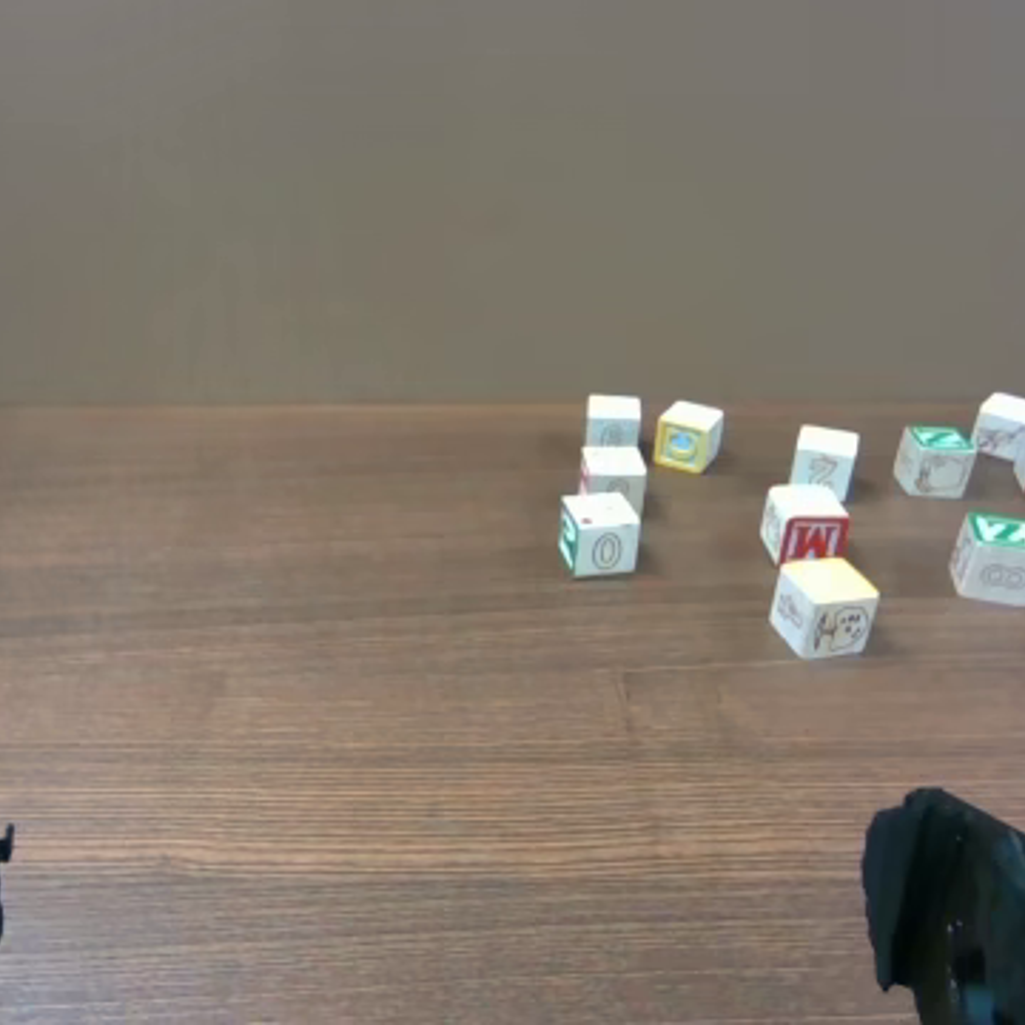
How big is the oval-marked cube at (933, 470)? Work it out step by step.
True span ≈ 3.8 cm
Opposite edges: (930, 497), (939, 429)
Span in pixels = sqrt((939 - 930)^2 + (497 - 429)^2) = 69 px
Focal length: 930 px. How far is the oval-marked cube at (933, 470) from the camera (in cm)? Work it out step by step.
Depth = focal length * true span / span in pixels = 930 * 3.8 / 69 = 51.2 cm
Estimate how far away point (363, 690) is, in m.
0.37
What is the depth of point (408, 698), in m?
0.37
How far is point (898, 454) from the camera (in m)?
0.56
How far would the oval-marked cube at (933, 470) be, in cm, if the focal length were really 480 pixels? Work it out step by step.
Depth = focal length * true span / span in pixels = 480 * 3.8 / 69 = 26.4 cm
